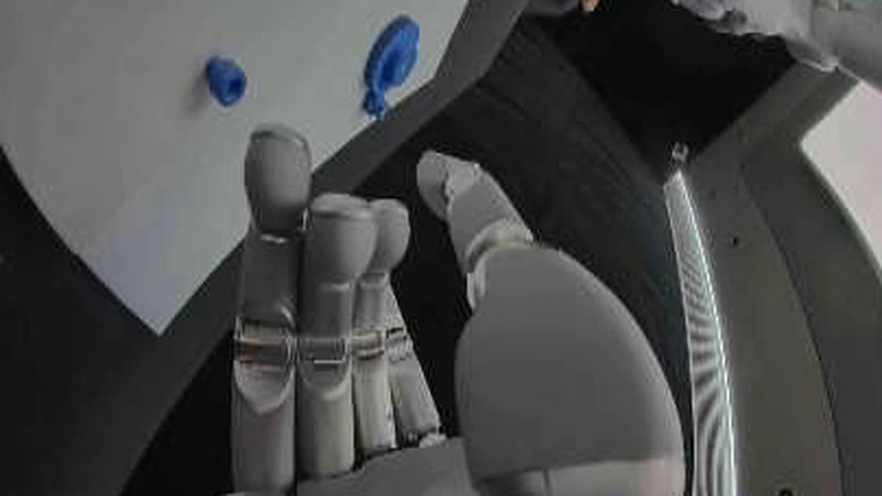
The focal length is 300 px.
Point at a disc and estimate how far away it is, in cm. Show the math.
Location: (391, 62)
Edge pixels: (366, 112), (412, 20)
Span in pixels = sqrt((412 - 366)^2 + (112 - 20)^2) = 103 px
Real span ≈ 7.6 cm
Distance = focal length * real span / span in pixels = 300 * 7.6 / 103 = 22.1 cm
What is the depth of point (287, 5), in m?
0.105
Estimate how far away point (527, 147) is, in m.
1.216
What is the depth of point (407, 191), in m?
0.837
